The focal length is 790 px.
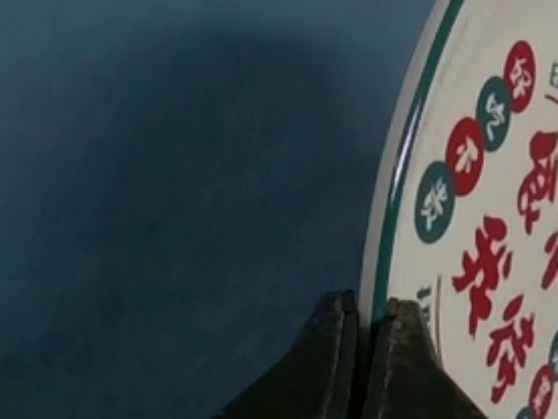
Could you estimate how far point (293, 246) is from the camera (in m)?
0.33

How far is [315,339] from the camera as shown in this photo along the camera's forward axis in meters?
0.12

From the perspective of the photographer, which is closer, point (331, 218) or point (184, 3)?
point (184, 3)

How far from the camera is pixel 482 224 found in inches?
7.57

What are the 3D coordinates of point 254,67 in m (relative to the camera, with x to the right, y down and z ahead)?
(-0.008, -0.055, 0.315)

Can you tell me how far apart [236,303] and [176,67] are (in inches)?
3.61

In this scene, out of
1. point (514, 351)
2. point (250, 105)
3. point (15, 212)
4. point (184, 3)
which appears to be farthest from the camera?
point (250, 105)

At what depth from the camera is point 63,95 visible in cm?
26.5

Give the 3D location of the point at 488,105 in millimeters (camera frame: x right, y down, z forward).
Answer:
(51, -25, 186)

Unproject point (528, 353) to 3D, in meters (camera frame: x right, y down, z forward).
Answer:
(0.072, 0.042, 0.221)

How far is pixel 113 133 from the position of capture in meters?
0.28

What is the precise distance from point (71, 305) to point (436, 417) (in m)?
0.20

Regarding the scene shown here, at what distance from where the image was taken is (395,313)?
5.15 inches

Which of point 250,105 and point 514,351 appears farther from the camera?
point 250,105

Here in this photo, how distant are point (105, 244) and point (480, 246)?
135mm

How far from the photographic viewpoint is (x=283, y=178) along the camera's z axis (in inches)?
12.87

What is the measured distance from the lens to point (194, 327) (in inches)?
11.84

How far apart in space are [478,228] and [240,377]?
153mm

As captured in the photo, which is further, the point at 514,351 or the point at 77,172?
the point at 77,172

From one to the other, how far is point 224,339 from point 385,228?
18.3 cm

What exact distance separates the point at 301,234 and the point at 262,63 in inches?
2.82

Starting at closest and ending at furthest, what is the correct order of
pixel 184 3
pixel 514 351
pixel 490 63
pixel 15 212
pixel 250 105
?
pixel 490 63
pixel 514 351
pixel 15 212
pixel 184 3
pixel 250 105

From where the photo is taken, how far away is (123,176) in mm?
280
